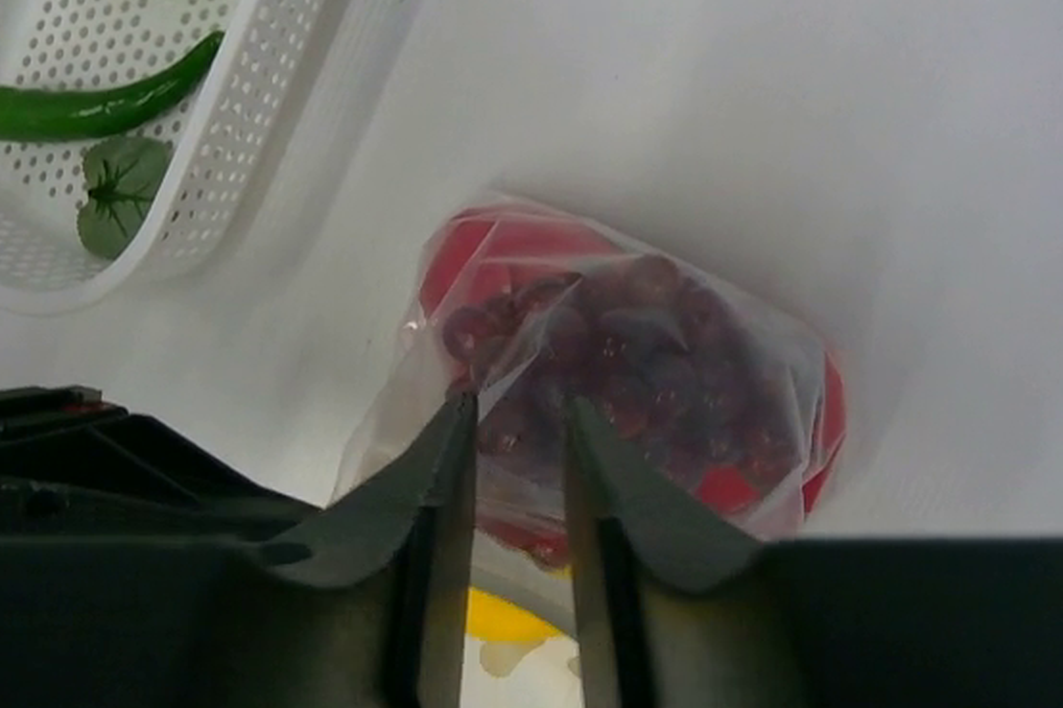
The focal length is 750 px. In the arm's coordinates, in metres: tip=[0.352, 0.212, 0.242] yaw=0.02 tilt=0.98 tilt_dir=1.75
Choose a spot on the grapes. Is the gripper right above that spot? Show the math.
Grapes: pixel (659, 367)
Spot straight below the gripper: (578, 398)
Offset right in the picture ≈ 0.023 m
Offset up in the picture ≈ 0.009 m
Picture right, in the arm's axes = (cos(yaw), sin(yaw)) = (cos(0.02), sin(0.02)) = (1.000, 0.020)
Picture up, in the arm's axes = (-sin(yaw), cos(yaw)) = (-0.020, 1.000)
Move = offset right × picture right + offset up × picture up = 0.023 × (1.000, 0.020) + 0.009 × (-0.020, 1.000) = (0.023, 0.009) m
Goal = tip + move = (0.352, 0.212) + (0.023, 0.009) = (0.375, 0.221) m
Length of the move = √(0.023² + 0.009²) = 0.025 m
Lined up (within 0.02 m)? 0.025 ≥ 0.02, so no
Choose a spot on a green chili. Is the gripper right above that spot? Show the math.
Green chili: pixel (87, 102)
Spot straight below the gripper: (578, 398)
Offset right in the picture ≈ -0.297 m
Offset up in the picture ≈ 0.160 m
Picture right, in the arm's axes = (cos(yaw), sin(yaw)) = (cos(0.02), sin(0.02)) = (1.000, 0.020)
Picture up, in the arm's axes = (-sin(yaw), cos(yaw)) = (-0.020, 1.000)
Move = offset right × picture right + offset up × picture up = -0.297 × (1.000, 0.020) + 0.160 × (-0.020, 1.000) = (-0.300, 0.154) m
Goal = tip + move = (0.352, 0.212) + (-0.300, 0.154) = (0.052, 0.366) m
Length of the move = √((-0.300)² + 0.154²) = 0.337 m
Lined up (within 0.02 m)? 0.337 ≥ 0.02, so no
